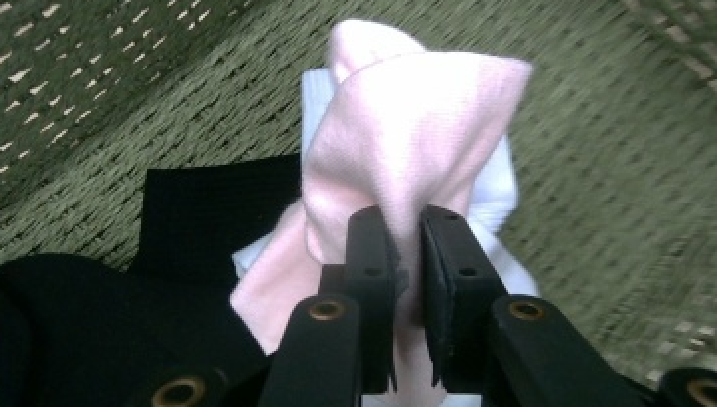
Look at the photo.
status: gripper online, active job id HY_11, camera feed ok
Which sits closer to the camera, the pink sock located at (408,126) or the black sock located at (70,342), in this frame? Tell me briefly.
The pink sock, by the look of it.
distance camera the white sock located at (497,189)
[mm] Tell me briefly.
It's about 210 mm away.
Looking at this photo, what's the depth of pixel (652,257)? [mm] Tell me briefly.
Close to 215 mm.
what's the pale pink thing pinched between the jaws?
a pink sock
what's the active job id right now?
the active job id is HY_11.
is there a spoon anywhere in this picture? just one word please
no
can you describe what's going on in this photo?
a black gripper is holding a pale pink sock over a green woven surface that looks like the inside of a basket. a whitish sock lies underneath it, and there's black fabric that looks like another sock off to the left.
